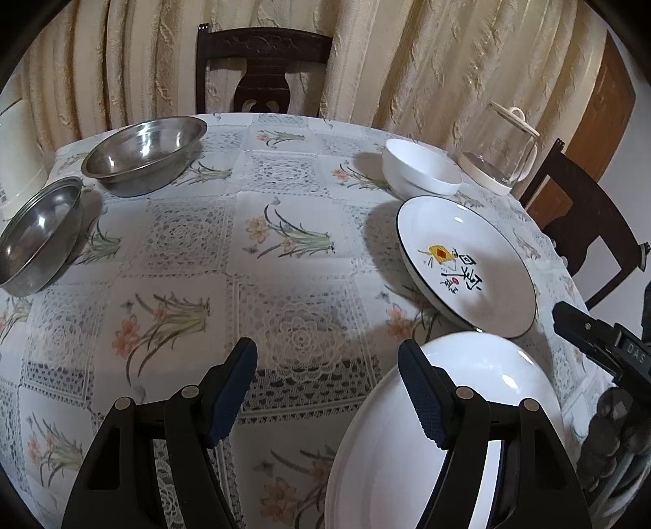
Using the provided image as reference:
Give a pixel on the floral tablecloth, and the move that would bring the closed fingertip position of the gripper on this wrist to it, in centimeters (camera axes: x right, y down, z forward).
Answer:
(285, 252), offset (-3.4, -5.4, 7.6)

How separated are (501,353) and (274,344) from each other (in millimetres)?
165

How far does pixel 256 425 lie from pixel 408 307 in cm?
14.5

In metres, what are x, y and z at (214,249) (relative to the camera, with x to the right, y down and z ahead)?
(-0.092, -0.022, 0.192)

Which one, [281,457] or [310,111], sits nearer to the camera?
[281,457]

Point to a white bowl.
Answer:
(421, 173)

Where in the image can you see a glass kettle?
(505, 150)

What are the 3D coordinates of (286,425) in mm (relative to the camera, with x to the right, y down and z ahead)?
(-23, 88, 127)

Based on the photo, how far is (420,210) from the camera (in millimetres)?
247

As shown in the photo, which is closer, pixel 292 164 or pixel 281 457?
pixel 281 457

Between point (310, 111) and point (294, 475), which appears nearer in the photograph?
point (294, 475)

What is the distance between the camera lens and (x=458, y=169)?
1.491ft

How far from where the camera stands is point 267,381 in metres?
0.14

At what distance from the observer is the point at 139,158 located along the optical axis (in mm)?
235

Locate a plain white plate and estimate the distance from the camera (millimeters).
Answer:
[407,440], 126 millimeters

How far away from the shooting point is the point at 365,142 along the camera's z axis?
0.40m

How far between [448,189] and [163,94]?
78.2cm

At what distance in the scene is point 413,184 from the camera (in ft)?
0.86

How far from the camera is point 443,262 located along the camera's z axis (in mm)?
235

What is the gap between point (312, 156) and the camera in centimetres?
32.4

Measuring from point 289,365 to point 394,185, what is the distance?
242 millimetres
